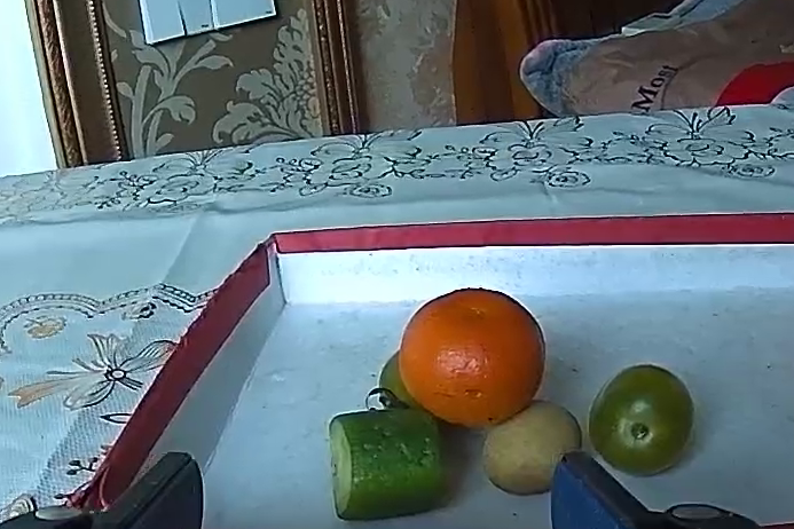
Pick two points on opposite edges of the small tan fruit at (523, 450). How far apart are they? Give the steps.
True size ≈ 3.1 cm
Edges: (497, 486), (558, 406)
Size in the image = √((558 - 497)² + (486 - 406)²) = 101 px
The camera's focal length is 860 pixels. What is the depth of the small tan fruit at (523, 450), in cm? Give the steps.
Depth = focal length · true size / size in the image = 860 · 3.1 / 101 = 26.4 cm
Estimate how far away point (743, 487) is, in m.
0.246
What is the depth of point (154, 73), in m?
0.938
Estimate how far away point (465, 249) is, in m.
0.373
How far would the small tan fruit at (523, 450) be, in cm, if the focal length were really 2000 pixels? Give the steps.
Depth = focal length · true size / size in the image = 2000 · 3.1 / 101 = 61.4 cm
